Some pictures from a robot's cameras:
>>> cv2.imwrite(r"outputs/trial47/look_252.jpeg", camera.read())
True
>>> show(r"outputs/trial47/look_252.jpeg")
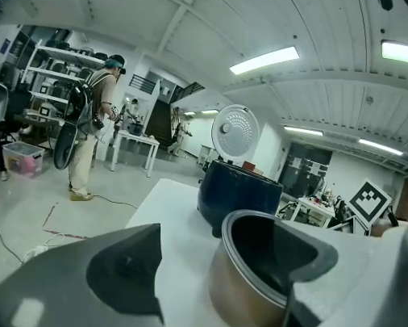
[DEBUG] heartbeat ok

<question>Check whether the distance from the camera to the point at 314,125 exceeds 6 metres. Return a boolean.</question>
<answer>False</answer>
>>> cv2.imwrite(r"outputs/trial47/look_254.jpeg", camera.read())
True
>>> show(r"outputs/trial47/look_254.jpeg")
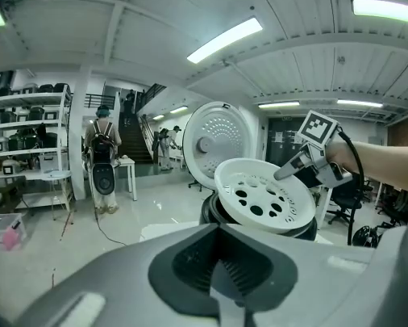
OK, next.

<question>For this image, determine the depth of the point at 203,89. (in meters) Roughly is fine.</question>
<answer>~3.4 metres</answer>
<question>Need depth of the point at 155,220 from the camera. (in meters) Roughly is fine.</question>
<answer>~1.6 metres</answer>
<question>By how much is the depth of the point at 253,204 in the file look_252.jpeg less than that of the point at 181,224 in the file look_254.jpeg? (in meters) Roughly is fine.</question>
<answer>0.2 metres</answer>
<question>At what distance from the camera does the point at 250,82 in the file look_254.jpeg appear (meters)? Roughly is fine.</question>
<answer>~2.6 metres</answer>
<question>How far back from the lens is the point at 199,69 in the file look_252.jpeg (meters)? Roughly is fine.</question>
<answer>~2.8 metres</answer>
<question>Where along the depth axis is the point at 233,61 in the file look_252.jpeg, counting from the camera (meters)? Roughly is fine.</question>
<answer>~2.1 metres</answer>
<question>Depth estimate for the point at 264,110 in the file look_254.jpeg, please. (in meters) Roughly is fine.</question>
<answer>~4.1 metres</answer>
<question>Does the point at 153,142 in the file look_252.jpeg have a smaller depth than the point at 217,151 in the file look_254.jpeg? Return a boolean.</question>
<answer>False</answer>
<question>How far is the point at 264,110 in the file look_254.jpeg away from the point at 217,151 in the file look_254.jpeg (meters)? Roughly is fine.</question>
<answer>~4.8 metres</answer>
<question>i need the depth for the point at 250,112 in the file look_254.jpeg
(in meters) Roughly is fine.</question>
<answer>~3.6 metres</answer>
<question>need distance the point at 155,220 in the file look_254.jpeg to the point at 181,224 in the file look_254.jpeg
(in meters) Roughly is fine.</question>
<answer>~1.4 metres</answer>
